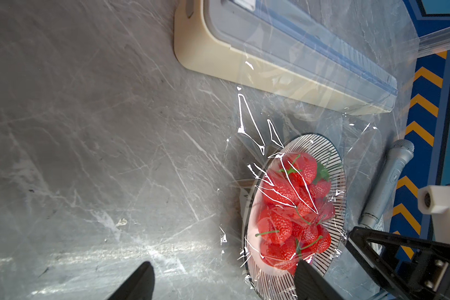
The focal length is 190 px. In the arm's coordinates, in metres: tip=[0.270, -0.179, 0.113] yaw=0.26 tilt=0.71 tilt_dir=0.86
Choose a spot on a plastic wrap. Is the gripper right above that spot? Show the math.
Plastic wrap: at (364, 61)
Spot straight below the gripper: (166, 214)
Error right in the picture ≈ 0.236 m
Error up in the picture ≈ 0.159 m
Picture right, in the arm's axes = (cos(yaw), sin(yaw)) = (cos(0.26), sin(0.26)) = (0.966, 0.257)
Picture up, in the arm's axes = (-sin(yaw), cos(yaw)) = (-0.257, 0.966)
Move = error right × picture right + error up × picture up = 0.236 × (0.966, 0.257) + 0.159 × (-0.257, 0.966) = (0.187, 0.214) m
New position = tip + move = (0.270, -0.179) + (0.187, 0.214) = (0.457, 0.035) m
Length of the move = √(0.187² + 0.214²) = 0.284 m
Lined up (within 0.02 m)? 0.284 ≥ 0.02, so no
